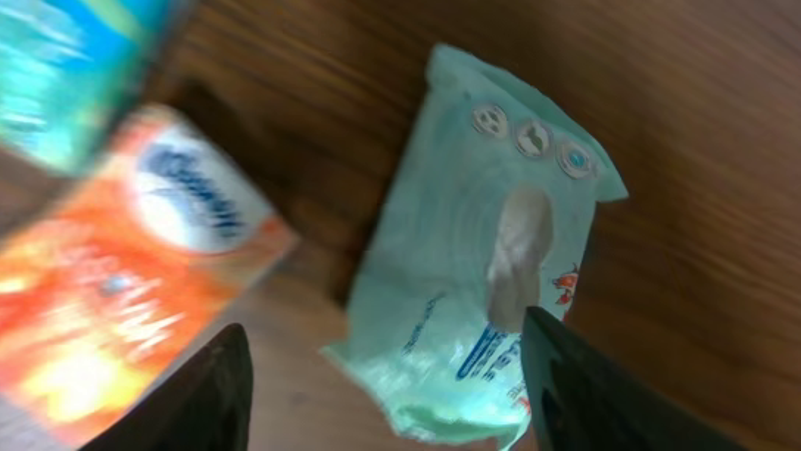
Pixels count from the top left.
**Question:** After rotating the image 360 degrees, does the orange pack appear to the left of the teal packet @ x=505, y=176?
**Answer:** Yes.

**Question:** Gripper's leading side when heading for the orange pack, camera view: left or right?
**Answer:** Left.

**Question:** If the gripper ignored the item closer to the image's bottom edge, which of the orange pack or the teal packet @ x=505, y=176 would it pick?
**Answer:** The teal packet.

